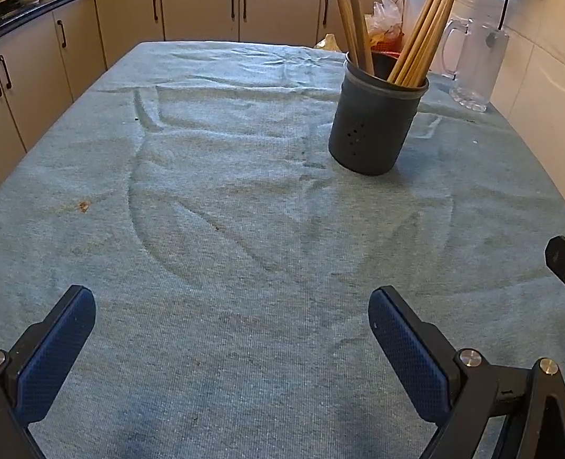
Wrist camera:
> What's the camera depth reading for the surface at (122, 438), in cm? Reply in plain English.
13.5 centimetres or so.
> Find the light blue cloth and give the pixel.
(235, 255)
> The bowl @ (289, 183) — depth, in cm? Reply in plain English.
The camera can't see the bowl from here.
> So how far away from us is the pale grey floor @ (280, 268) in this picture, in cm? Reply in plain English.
This photo doesn't show any pale grey floor.
